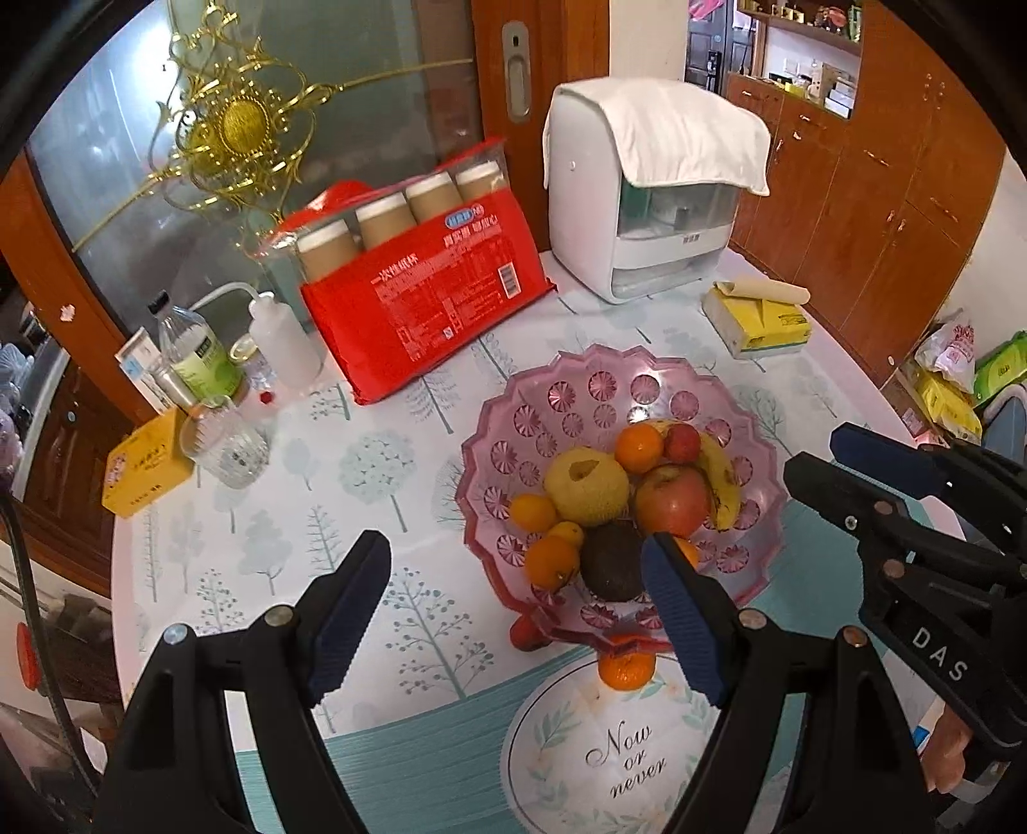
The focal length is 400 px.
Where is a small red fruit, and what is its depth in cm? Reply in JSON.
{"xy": [682, 447], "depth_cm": 30.6}
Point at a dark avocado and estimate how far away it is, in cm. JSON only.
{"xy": [611, 551], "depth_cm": 26.5}
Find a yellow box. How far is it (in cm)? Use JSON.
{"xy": [754, 328], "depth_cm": 41.3}
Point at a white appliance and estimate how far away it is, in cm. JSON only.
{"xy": [629, 241], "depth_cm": 40.4}
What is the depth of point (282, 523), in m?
0.363
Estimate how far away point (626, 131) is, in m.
0.285
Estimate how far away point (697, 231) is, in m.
0.425
